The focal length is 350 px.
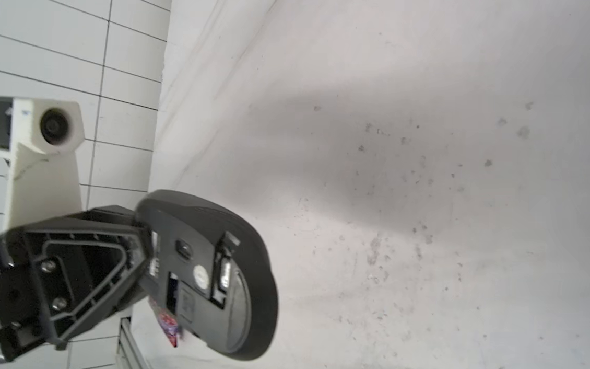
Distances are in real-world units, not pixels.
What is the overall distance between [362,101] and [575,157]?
0.126 m

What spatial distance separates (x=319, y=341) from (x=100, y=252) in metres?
0.153

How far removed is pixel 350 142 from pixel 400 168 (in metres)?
0.046

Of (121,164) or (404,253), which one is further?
(121,164)

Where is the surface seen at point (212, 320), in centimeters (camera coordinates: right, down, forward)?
(-3.6, 5.5, 15.0)

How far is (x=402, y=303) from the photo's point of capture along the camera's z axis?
0.197m

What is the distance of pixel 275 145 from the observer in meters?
0.321

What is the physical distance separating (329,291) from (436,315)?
7.9 cm

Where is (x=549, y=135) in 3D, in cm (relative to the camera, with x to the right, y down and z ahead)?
(10.7, -1.9, 15.2)

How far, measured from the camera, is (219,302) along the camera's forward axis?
147 millimetres

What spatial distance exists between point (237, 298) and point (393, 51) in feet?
0.559

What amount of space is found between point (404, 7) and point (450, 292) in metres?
0.159

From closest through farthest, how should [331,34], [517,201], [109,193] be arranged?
[517,201]
[331,34]
[109,193]

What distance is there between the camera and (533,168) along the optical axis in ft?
0.509

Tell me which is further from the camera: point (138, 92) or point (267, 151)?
point (138, 92)

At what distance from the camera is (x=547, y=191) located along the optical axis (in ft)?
0.491

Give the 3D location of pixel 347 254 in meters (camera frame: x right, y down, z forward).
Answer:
(0.034, 0.044, 0.235)

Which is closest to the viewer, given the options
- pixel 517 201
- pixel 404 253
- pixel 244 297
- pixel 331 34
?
pixel 244 297

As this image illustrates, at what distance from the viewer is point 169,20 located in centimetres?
72.2

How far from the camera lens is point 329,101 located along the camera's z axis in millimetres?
270

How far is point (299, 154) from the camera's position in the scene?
11.43 inches

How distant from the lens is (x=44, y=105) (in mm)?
170

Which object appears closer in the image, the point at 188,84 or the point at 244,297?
the point at 244,297
